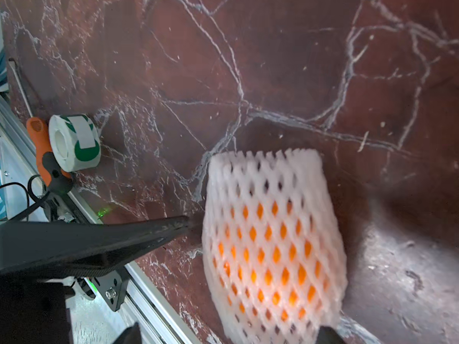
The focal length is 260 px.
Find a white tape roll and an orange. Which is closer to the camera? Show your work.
White tape roll: pixel (74, 149), depth ≈ 25.1 cm
Orange: pixel (268, 262), depth ≈ 11.4 cm
Depths: 11.4 < 25.1
Closer to the camera: orange
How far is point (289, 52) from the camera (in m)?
0.131
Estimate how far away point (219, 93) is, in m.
0.163
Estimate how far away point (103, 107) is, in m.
0.248
